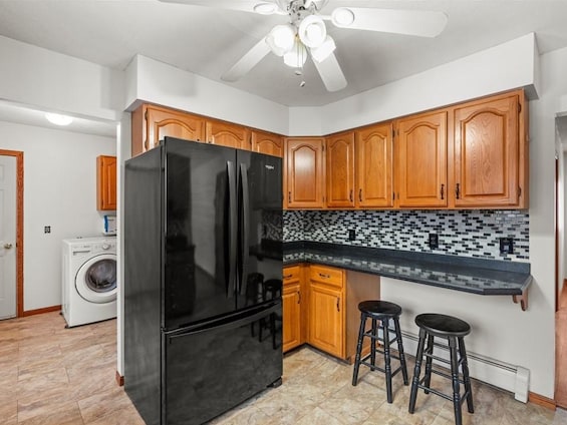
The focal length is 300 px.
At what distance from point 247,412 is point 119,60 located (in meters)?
2.65

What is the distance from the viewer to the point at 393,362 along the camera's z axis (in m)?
2.72

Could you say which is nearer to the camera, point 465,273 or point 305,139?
point 465,273

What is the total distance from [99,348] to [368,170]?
3184mm

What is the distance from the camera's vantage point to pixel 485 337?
7.66ft

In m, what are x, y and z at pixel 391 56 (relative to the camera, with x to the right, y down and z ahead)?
(0.78, -1.12, 2.17)

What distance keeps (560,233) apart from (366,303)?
346 centimetres

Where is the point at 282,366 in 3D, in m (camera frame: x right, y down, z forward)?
(-0.01, 1.21, 2.39)

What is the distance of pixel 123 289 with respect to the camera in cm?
237

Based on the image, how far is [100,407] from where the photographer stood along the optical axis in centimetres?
214

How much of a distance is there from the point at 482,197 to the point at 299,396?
1.93m

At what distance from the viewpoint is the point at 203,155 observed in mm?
1858

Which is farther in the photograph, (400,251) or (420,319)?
(400,251)

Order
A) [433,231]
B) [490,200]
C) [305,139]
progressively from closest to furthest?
[490,200]
[433,231]
[305,139]

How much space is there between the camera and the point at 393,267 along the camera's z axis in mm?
2497

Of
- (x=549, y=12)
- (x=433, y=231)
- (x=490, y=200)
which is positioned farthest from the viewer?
(x=433, y=231)

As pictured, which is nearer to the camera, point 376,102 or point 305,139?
point 376,102

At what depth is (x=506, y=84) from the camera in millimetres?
1962

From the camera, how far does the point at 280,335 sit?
7.69 feet

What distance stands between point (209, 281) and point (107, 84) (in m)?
1.71

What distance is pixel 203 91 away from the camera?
2509mm

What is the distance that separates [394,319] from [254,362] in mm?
1081

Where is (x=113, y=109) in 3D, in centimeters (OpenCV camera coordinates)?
(-130, -79, 235)
